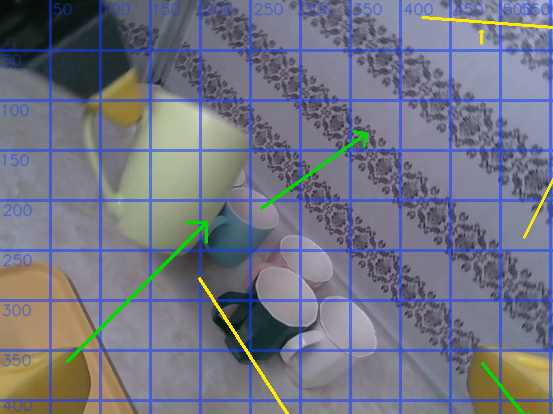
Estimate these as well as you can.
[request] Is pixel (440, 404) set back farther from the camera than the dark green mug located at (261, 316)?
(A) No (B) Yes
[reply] B
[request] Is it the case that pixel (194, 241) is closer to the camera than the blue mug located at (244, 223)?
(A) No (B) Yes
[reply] B
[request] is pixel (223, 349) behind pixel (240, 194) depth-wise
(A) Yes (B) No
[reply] B
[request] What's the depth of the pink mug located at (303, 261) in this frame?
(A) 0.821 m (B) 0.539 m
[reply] B
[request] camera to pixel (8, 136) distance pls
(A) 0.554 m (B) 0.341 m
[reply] A
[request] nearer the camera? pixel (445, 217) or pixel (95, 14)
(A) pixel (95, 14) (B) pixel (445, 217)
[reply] A
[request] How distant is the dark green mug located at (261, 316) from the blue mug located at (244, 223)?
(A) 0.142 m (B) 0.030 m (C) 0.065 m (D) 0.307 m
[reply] A
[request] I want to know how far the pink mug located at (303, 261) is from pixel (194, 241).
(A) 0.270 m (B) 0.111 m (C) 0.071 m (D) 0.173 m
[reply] A
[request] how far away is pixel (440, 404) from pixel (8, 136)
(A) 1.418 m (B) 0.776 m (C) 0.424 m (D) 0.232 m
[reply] B
